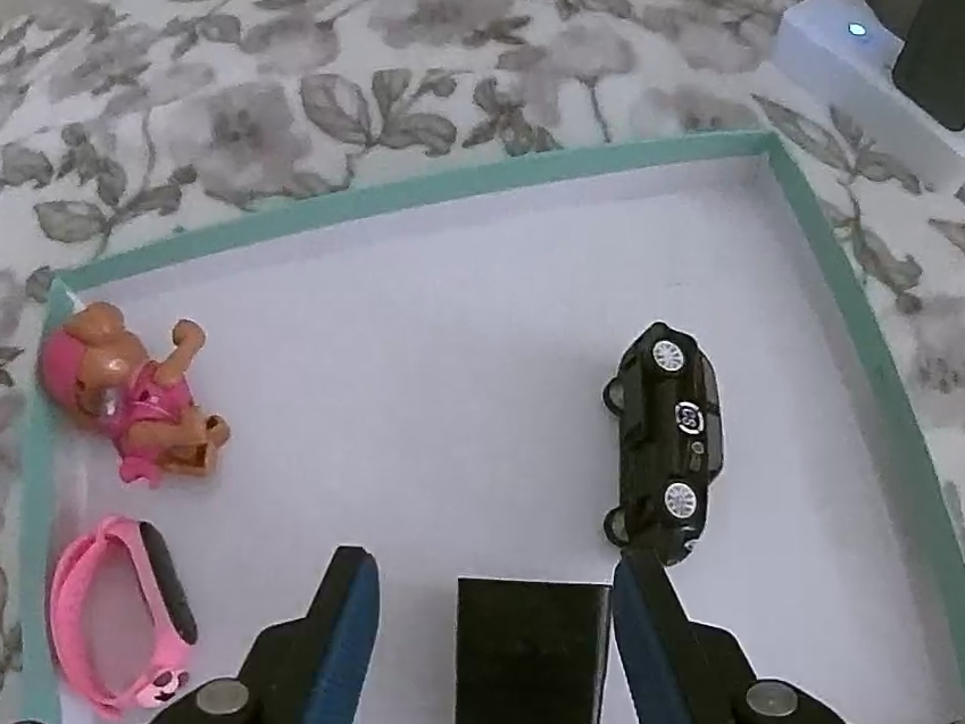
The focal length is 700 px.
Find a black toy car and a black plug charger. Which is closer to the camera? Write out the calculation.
Black toy car: pixel (671, 446), depth ≈ 19.2 cm
Black plug charger: pixel (534, 673), depth ≈ 17.0 cm
Compare the depths: 17.0 < 19.2
Answer: black plug charger
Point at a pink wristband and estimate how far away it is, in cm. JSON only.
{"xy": [125, 605], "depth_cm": 21.1}
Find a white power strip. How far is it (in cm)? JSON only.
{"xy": [875, 71], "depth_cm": 26.1}
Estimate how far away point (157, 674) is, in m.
0.18
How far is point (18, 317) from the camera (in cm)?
27.0
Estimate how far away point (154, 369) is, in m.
0.22
